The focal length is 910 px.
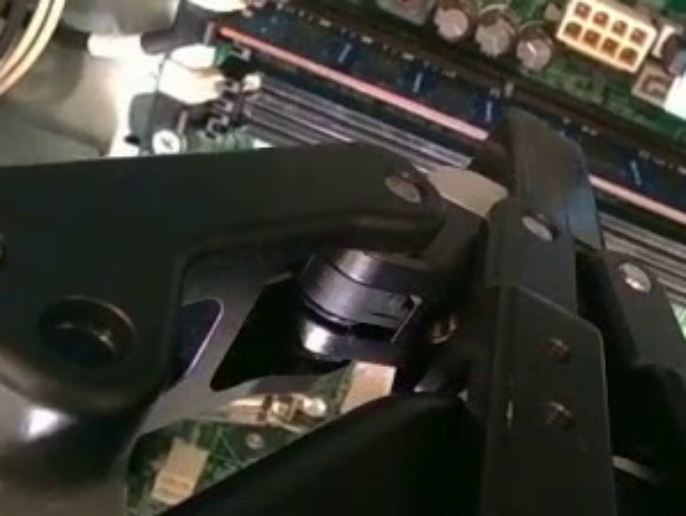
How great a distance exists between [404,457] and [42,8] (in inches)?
6.33

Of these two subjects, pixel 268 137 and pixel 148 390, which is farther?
pixel 268 137

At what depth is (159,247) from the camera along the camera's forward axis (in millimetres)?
85

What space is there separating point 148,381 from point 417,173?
0.179 feet

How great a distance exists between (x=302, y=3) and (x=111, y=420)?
13.5 centimetres

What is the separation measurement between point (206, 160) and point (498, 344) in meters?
0.037

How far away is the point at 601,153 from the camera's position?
0.178 m

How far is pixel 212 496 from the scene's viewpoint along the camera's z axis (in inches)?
2.86

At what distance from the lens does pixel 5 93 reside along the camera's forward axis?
0.230m

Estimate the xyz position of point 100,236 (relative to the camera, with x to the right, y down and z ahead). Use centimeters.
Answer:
(-2.1, -0.2, 8.4)

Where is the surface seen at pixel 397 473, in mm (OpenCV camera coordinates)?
(5, 18, 79)

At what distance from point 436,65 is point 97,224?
4.47 inches

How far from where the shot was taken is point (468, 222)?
0.120 metres

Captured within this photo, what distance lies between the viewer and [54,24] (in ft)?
0.686

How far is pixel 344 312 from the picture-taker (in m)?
0.109

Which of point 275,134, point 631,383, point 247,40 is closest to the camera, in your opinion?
point 631,383

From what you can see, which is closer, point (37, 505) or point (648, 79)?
point (37, 505)

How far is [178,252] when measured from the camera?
3.37 inches

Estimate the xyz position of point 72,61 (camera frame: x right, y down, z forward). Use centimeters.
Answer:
(-6.3, -4.7, 22.4)

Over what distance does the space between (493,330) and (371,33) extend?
0.111m

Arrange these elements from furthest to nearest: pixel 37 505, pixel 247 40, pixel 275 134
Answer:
pixel 275 134, pixel 247 40, pixel 37 505

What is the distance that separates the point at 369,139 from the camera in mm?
204

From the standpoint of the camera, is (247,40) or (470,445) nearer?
(470,445)
